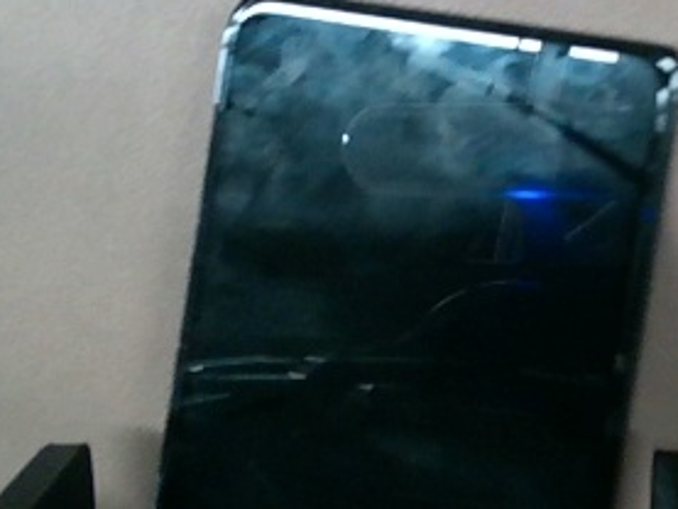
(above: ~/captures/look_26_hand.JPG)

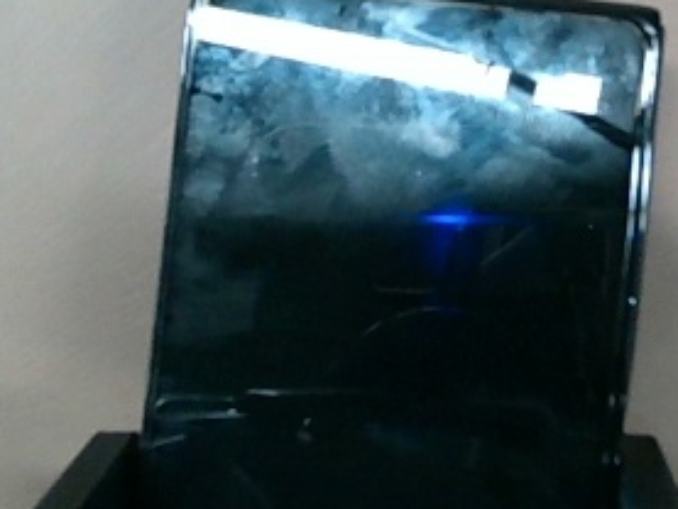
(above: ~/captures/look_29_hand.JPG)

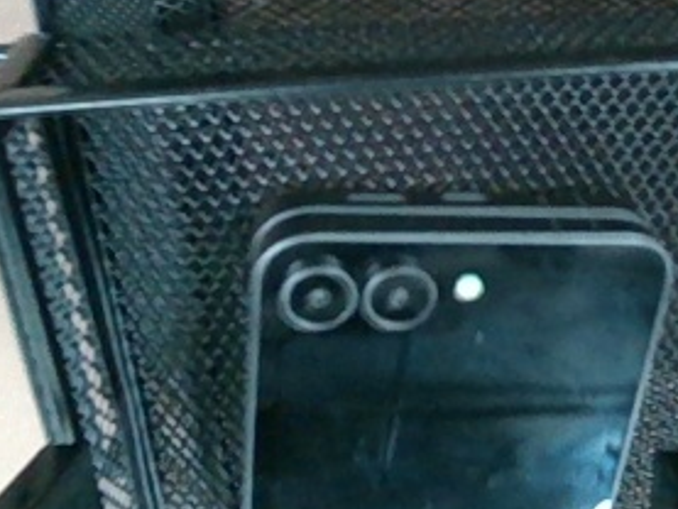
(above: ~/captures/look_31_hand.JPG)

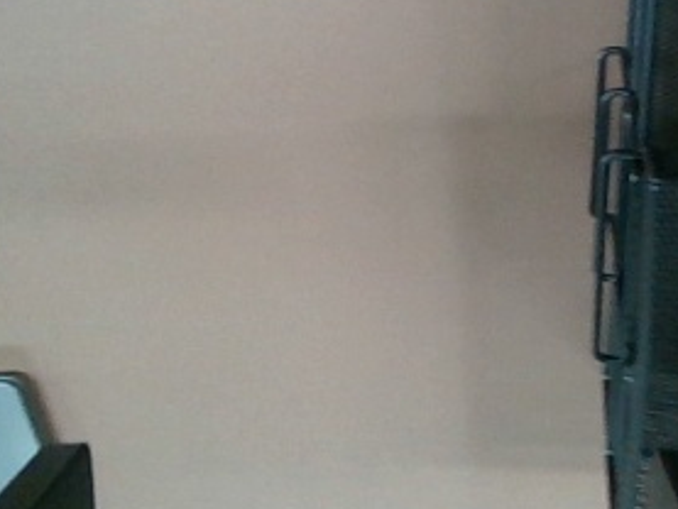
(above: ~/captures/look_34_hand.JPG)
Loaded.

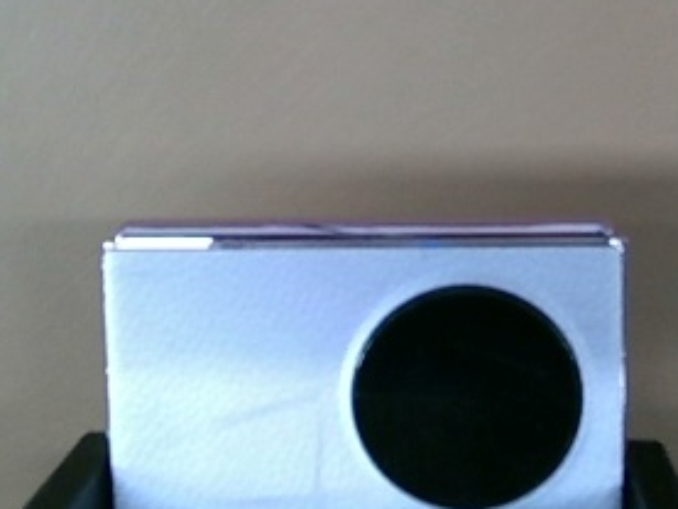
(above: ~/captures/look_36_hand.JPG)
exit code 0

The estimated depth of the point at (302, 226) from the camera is 5.5 inches.
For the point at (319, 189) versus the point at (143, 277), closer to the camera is the point at (143, 277).
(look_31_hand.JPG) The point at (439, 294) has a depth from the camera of 6.3 inches.
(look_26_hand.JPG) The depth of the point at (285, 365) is 6.3 inches.
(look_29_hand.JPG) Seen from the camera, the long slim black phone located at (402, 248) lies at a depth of 5.9 inches.
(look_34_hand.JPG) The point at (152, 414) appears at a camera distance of 23.5 inches.
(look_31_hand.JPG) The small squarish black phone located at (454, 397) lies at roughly 6.9 inches from the camera.
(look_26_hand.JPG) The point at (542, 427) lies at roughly 6.1 inches from the camera.
